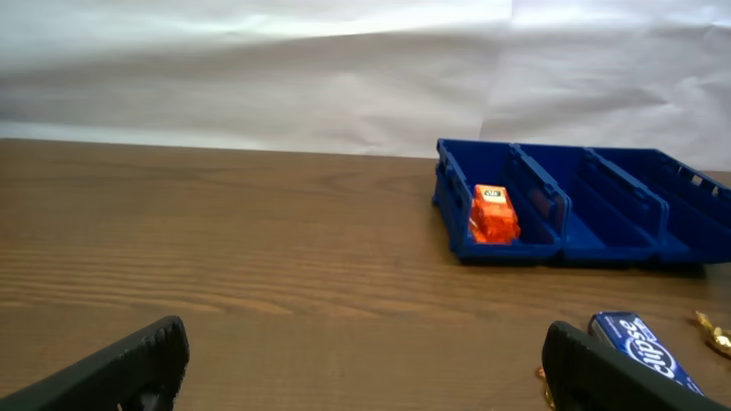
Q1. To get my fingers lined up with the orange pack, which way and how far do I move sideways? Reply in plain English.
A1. That's 127 millimeters right.

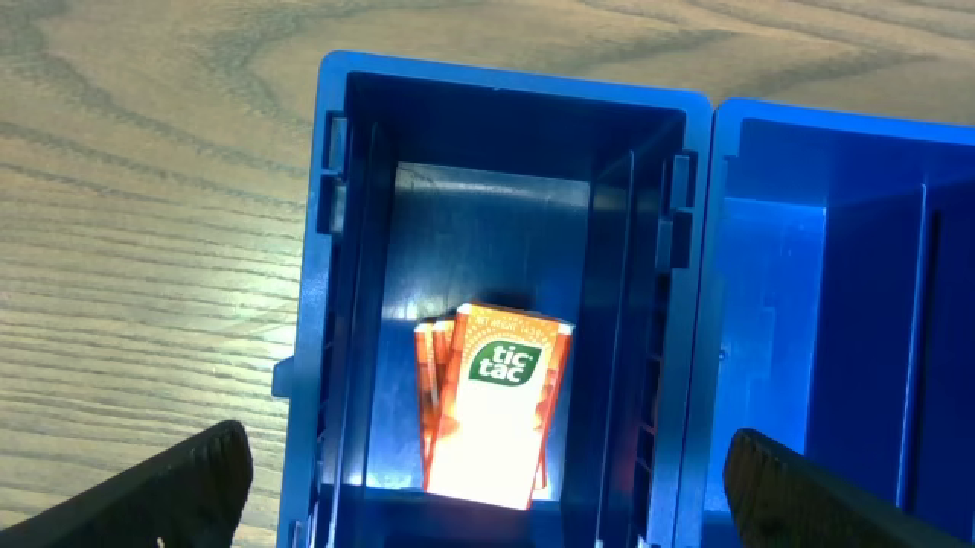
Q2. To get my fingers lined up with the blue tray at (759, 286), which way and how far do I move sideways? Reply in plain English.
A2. That's 108 millimeters right.

